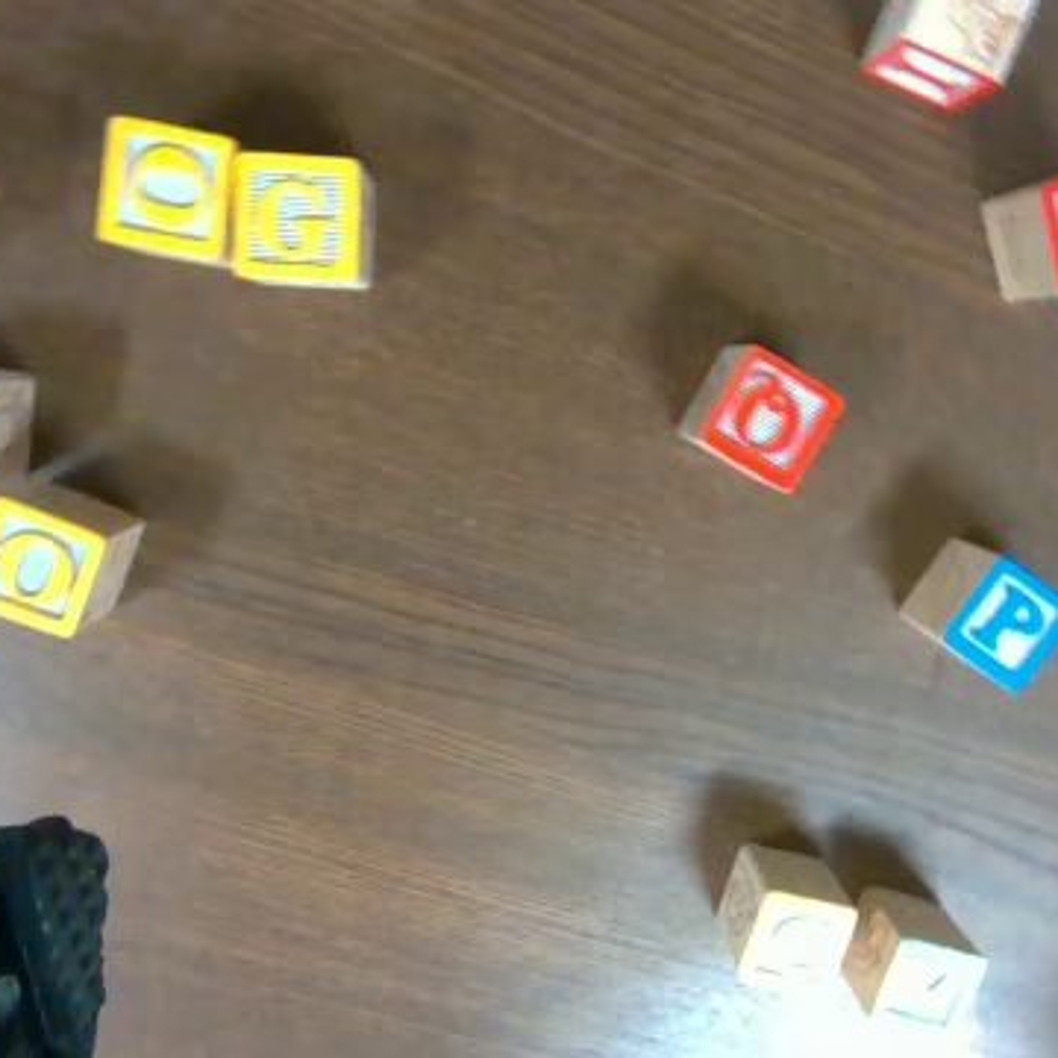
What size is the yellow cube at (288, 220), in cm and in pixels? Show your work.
Actual size ≈ 3.3 cm
Opposite edges: (236, 220), (368, 220)
Size in pixels = 368 - 236 = 132 px
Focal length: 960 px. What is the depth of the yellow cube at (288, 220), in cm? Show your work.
Depth = focal length × actual size / size in pixels = 960 × 3.3 / 132 = 24.0 cm
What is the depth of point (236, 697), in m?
0.29
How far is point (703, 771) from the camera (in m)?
0.30
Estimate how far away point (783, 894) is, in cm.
28.7
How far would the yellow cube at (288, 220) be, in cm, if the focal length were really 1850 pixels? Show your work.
Depth = focal length × actual size / size in pixels = 1850 × 3.3 / 132 = 46.2 cm
